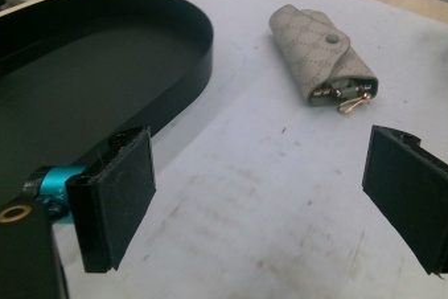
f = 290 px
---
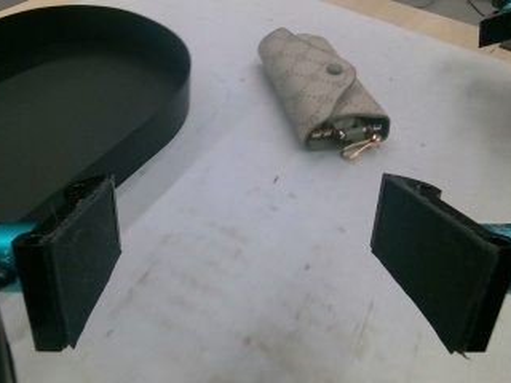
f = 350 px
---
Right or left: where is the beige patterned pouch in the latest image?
right

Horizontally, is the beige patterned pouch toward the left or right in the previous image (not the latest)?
right

